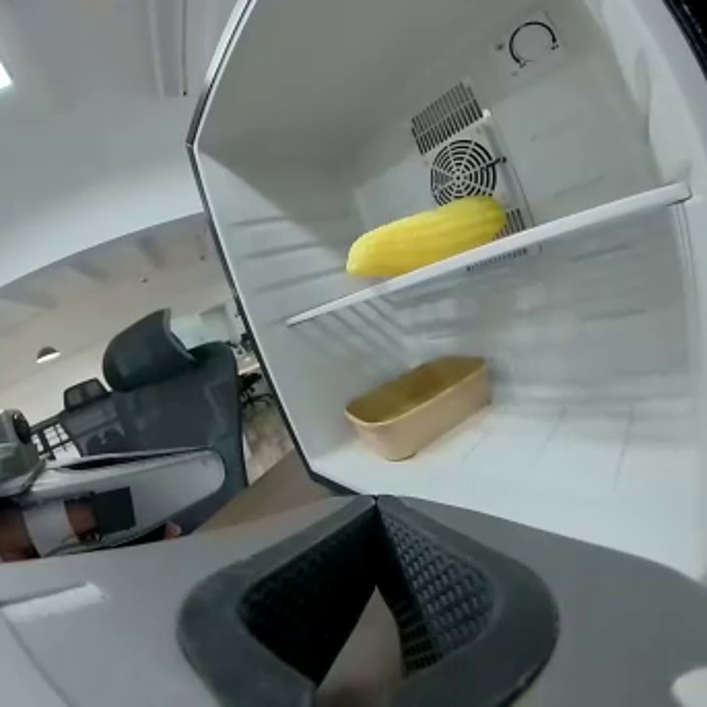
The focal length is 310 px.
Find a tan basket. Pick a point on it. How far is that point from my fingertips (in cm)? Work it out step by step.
Where the fingertips would meet: at (359, 479), depth ≈ 10.7 cm
Tan basket: at (402, 417), depth ≈ 29.8 cm
Ahead = object depth − fingertip depth = 29.8 − 10.7 = 19.1 cm
Right of the fingertips ≈ 3.0 cm
Down from the fingertips ≈ 2.9 cm
Distance = √(ahead² + right² + down²) = √(19.1² + 3.0² + 2.9²) = 19.6 cm
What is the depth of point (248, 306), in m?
0.338
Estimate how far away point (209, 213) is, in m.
0.324
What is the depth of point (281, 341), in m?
0.356
